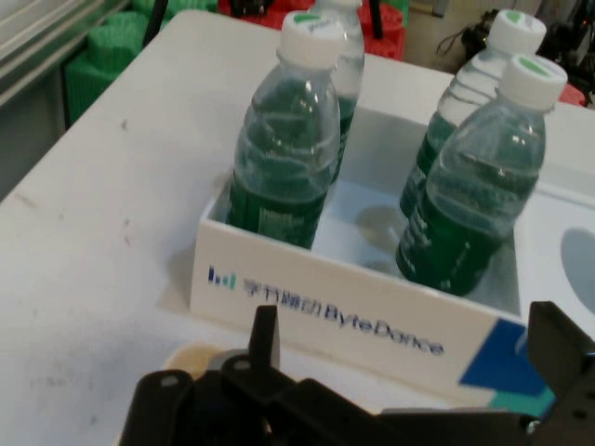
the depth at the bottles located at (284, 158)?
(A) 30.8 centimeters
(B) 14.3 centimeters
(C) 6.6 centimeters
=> (A)
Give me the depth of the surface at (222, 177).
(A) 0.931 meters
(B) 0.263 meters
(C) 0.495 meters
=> (C)
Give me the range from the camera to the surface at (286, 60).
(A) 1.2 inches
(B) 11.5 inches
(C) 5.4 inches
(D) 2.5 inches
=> (B)
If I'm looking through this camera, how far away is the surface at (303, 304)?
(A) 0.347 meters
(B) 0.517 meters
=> (A)
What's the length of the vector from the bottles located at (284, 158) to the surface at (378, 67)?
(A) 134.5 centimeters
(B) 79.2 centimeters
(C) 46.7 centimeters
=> (C)
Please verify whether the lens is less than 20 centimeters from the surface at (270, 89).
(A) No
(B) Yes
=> (A)
